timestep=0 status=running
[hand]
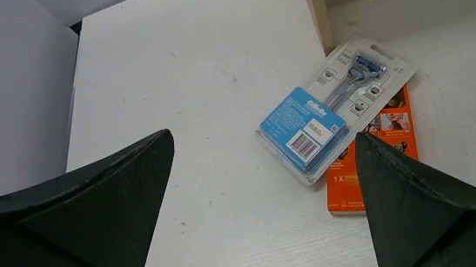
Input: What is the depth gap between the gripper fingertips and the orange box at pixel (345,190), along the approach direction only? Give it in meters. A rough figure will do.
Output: 0.07m more.
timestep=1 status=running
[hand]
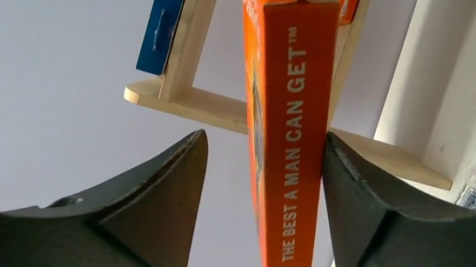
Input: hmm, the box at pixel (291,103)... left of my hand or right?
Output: The box at pixel (291,103)? right.
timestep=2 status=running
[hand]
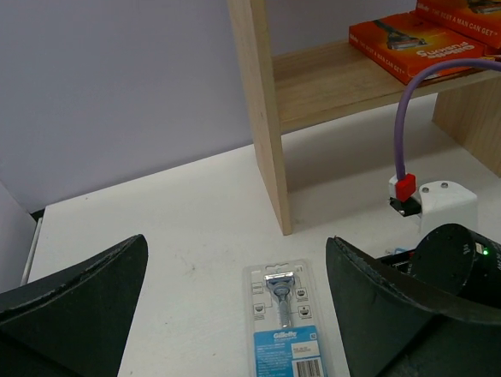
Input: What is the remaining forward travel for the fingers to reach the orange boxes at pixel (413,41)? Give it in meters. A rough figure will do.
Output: The orange boxes at pixel (413,41) is 0.38m ahead.
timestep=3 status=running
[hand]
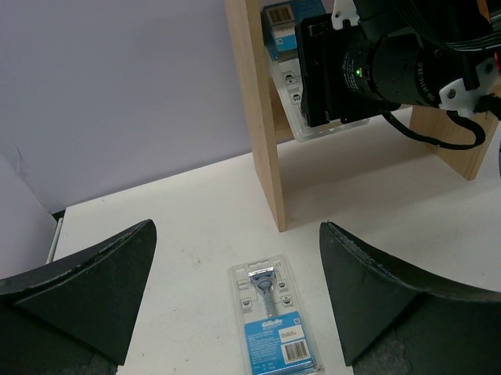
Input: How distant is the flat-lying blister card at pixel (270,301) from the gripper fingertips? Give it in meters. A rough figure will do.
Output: It's 0.36m.
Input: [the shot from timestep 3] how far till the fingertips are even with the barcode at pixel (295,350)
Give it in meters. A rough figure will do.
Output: Roughly 0.01m ahead of the tips.
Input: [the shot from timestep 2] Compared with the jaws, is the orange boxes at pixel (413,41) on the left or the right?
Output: Should be right.
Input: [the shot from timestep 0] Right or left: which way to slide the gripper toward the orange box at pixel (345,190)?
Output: I'd say right.
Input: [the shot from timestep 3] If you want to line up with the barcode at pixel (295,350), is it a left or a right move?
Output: right
